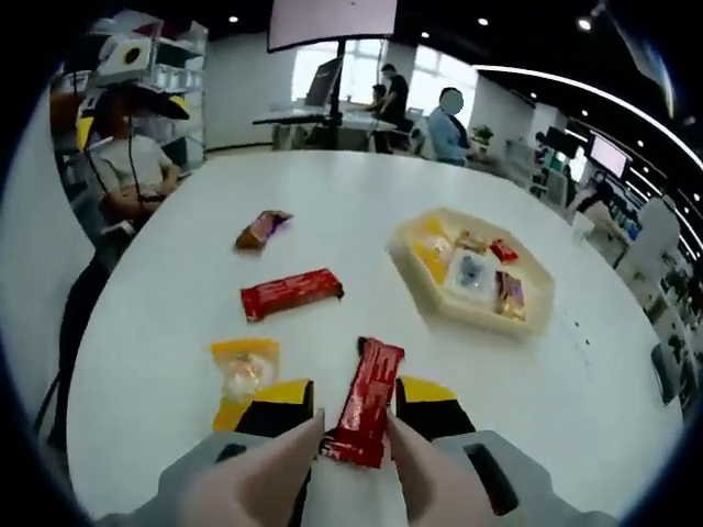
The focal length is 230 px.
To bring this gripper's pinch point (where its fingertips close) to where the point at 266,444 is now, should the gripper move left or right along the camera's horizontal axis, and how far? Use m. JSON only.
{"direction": "left", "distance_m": 0.037}

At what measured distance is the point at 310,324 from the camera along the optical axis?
0.180 metres

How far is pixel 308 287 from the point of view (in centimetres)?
19.1

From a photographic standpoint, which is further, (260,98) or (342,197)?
(260,98)

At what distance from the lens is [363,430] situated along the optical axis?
0.113 m

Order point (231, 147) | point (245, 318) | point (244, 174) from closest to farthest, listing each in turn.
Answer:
1. point (245, 318)
2. point (244, 174)
3. point (231, 147)

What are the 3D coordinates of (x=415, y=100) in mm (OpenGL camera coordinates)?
(1229, 3509, -3699)

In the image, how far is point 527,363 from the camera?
0.165 metres

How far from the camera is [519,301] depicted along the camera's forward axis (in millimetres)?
198

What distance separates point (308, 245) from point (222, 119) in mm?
4712

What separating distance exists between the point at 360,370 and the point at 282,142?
1.872 meters

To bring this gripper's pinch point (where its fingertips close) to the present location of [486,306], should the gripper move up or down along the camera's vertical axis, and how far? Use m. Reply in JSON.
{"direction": "up", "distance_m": 0.022}

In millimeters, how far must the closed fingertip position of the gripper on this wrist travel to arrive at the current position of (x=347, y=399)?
30

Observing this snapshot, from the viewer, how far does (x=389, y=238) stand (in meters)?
0.288

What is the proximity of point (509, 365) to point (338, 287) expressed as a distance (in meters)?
0.172

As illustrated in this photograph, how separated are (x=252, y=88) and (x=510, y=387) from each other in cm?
479.4

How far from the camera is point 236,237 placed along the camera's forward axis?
0.253m

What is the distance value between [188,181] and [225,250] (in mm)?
327

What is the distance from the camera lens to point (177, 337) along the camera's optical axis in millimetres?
144

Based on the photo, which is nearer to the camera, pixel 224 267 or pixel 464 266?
pixel 224 267

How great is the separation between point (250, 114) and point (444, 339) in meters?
4.687

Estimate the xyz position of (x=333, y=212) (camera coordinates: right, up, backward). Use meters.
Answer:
(-0.032, 0.084, -0.323)

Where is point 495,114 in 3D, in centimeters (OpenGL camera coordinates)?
(323.5, 362.6, -371.5)

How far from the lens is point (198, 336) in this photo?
0.494ft

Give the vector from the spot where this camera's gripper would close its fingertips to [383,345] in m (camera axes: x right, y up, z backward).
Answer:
(0.009, 0.002, -0.035)

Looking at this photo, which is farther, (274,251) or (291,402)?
(274,251)

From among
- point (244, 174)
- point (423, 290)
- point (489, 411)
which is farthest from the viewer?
point (244, 174)
